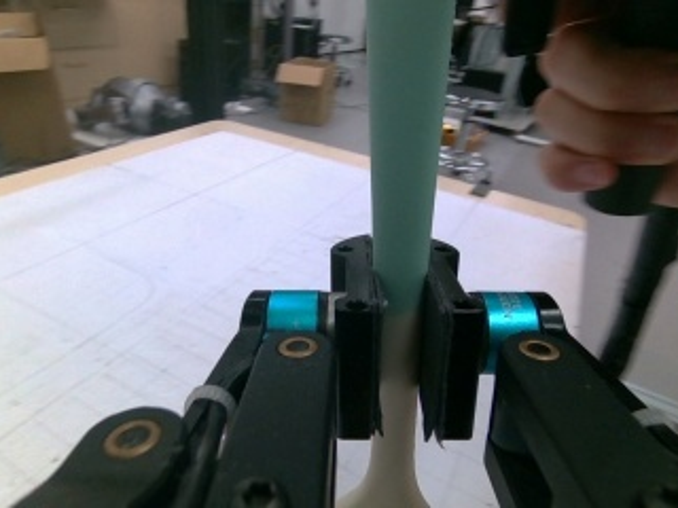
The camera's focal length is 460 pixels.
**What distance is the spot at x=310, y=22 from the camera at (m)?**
Roughly 3.983 metres.

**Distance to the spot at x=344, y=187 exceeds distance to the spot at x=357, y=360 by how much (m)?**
Roughly 0.458 metres.

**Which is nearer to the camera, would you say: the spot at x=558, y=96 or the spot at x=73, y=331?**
The spot at x=558, y=96.

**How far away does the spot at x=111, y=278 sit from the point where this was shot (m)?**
Roughly 0.340 metres.

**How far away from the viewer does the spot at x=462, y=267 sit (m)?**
Roughly 0.405 metres.

